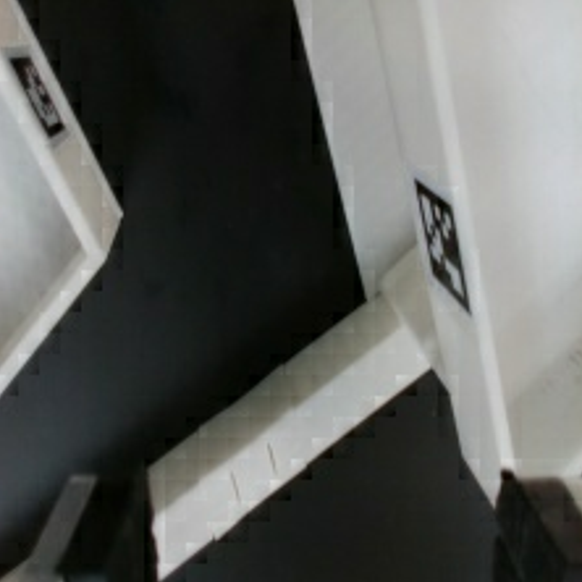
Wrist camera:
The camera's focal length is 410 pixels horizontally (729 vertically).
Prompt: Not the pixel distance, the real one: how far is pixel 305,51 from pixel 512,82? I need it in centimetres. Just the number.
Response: 10.3

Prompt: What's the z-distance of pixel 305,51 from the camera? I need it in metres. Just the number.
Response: 0.207

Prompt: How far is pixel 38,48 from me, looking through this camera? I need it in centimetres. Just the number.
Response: 18.0

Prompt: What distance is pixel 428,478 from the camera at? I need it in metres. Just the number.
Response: 0.273

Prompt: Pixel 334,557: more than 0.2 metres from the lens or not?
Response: Yep.

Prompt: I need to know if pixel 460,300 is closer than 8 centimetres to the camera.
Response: Nope.

